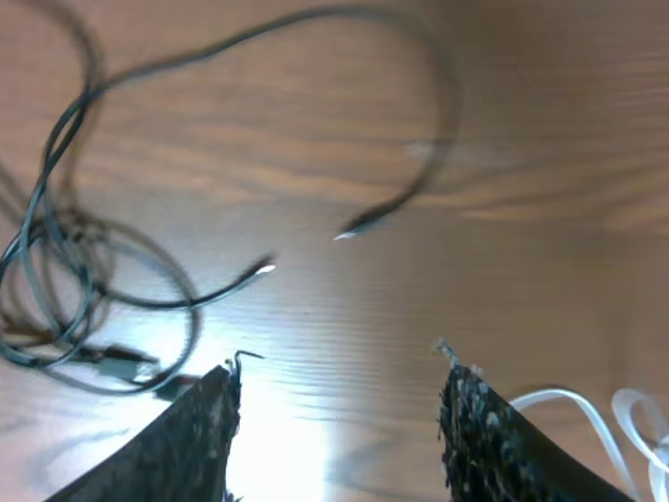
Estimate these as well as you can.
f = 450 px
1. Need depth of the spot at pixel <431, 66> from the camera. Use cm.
That's 32cm.
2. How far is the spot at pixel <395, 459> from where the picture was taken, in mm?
I'd estimate 360mm.
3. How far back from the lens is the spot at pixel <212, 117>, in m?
It's about 0.32m away.
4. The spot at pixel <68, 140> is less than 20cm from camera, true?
no
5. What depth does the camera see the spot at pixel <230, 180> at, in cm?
Estimated at 32cm.
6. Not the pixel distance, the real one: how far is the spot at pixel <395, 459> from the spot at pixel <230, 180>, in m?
Around 0.25m.
